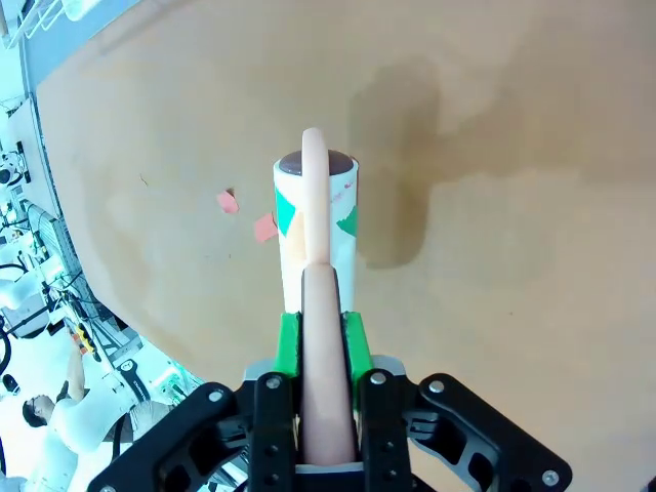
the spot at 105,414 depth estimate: 74.6 cm
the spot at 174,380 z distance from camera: 91.3 cm
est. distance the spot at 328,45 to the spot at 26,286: 196.9 cm
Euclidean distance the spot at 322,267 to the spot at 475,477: 10.8 cm
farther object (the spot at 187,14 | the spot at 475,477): the spot at 187,14
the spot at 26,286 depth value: 142.7 cm
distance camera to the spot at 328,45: 22.3 cm
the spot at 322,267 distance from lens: 16.6 cm
